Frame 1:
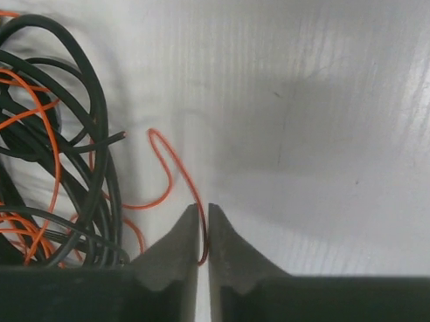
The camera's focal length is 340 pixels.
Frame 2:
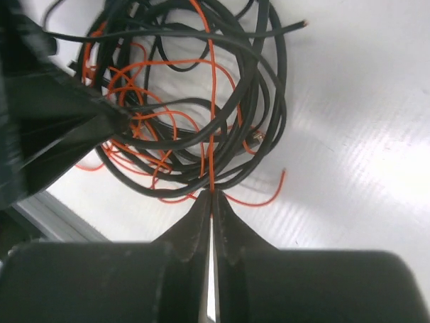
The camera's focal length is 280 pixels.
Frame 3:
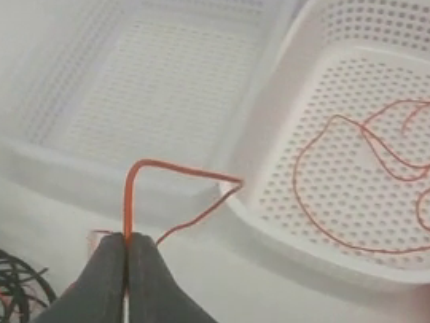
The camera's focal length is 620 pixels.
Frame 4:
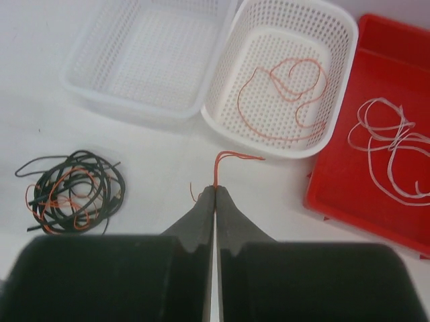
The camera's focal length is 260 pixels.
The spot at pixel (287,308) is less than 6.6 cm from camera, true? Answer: Yep.
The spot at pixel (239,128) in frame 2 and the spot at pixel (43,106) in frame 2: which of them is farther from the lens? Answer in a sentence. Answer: As for the spot at pixel (239,128) in frame 2 and the spot at pixel (43,106) in frame 2, the farther away is the spot at pixel (239,128) in frame 2.
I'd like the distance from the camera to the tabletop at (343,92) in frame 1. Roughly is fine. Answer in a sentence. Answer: The tabletop at (343,92) in frame 1 sits 13 cm from the camera.
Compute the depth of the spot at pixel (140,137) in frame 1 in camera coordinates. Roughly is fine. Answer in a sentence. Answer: Along the camera's viewing axis, the spot at pixel (140,137) in frame 1 is 18 cm out.
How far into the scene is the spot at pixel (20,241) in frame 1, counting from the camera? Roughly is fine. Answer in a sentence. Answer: In camera coordinates, the spot at pixel (20,241) in frame 1 has a depth of 22 cm.
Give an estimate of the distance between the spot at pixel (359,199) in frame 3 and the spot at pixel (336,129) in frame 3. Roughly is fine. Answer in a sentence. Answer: The vector from the spot at pixel (359,199) in frame 3 to the spot at pixel (336,129) in frame 3 has a length of 9 cm.
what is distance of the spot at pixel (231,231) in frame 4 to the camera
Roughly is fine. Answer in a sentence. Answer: The spot at pixel (231,231) in frame 4 is at a depth of 8 cm.
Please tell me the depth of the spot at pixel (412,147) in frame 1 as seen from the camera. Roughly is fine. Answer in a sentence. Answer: The spot at pixel (412,147) in frame 1 lies at roughly 13 cm from the camera.
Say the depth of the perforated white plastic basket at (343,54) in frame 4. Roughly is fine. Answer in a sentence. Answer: As far as I can tell, the perforated white plastic basket at (343,54) in frame 4 is 52 cm from the camera.
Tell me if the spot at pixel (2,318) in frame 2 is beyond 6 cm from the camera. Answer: Nope.
